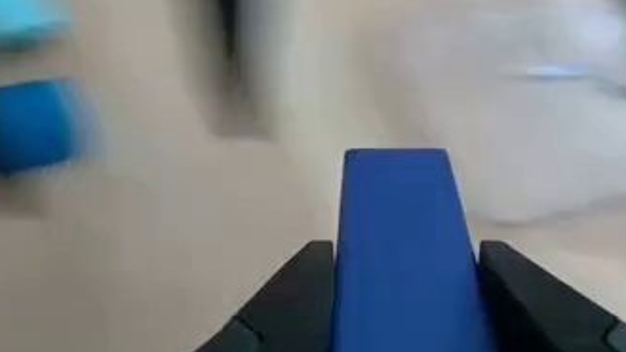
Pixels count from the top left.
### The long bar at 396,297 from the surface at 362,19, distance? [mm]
Around 298 millimeters, point to point.

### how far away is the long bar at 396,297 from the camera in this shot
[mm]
It's about 88 millimeters away.

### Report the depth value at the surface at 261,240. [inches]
About 10.4 inches from the camera.

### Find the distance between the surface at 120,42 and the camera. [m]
Somewhere near 0.312 meters.

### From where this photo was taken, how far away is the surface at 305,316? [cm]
7.6 centimeters, roughly.

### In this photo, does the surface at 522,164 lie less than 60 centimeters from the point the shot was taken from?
yes

